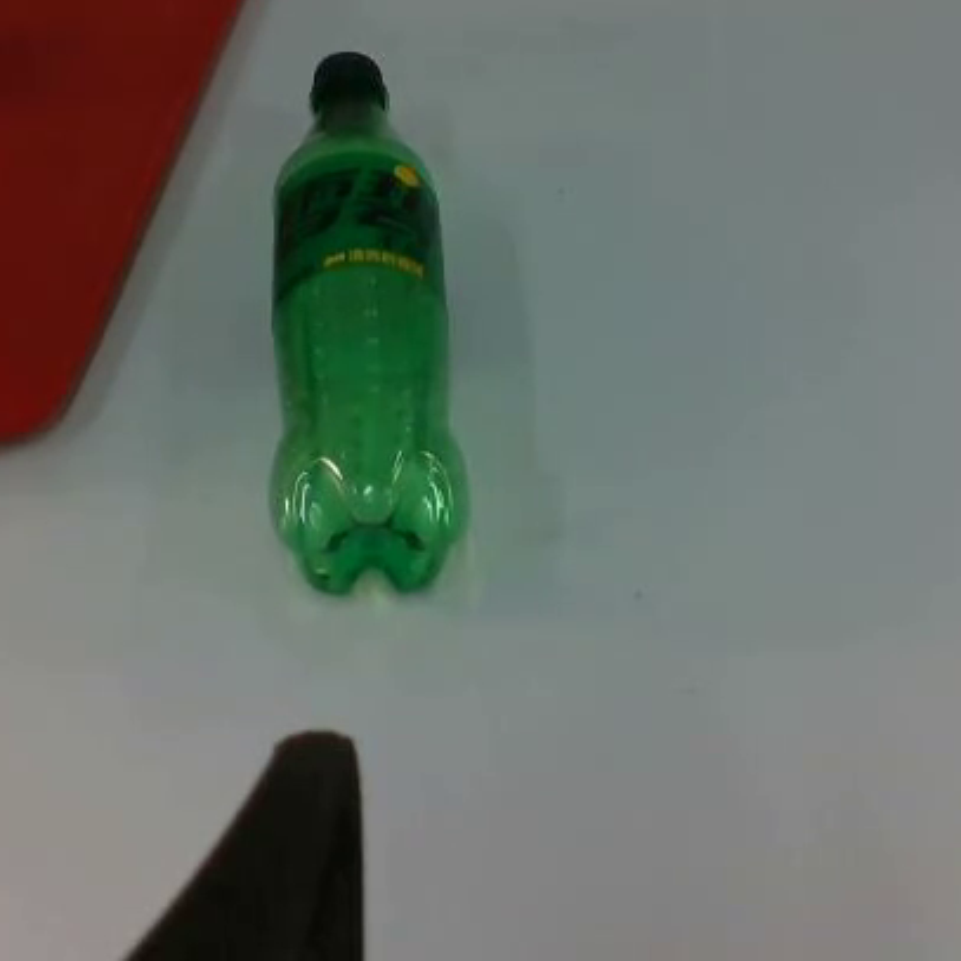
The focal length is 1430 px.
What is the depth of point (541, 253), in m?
0.565
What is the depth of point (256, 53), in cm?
65.4
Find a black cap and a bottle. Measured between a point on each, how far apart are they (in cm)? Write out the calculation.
Black cap: at (348, 74), depth ≈ 57.3 cm
Bottle: at (369, 482), depth ≈ 43.8 cm
Gap across the image ≈ 15.9 cm
Depth gap = 57.3 - 43.8 = 13.5 cm
Distance = √(gap across the image² + depth gap²) = √(15.9² + 13.5²) = 20.9 cm
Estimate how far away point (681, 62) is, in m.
0.643
